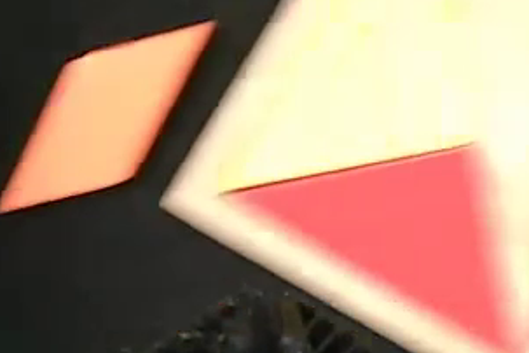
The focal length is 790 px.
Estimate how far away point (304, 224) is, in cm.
21.9
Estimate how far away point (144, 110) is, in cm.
21.1
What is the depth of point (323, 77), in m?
0.207
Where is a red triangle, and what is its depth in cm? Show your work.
Position in the image: (405, 222)
Edges: (370, 274), (441, 152)
Apparent size = √((441 − 370)² + (274 − 152)²) = 141 px
True size ≈ 4.0 cm
Distance from the camera = focal length × true size / apparent size = 790 × 4.0 / 141 = 22.4 cm
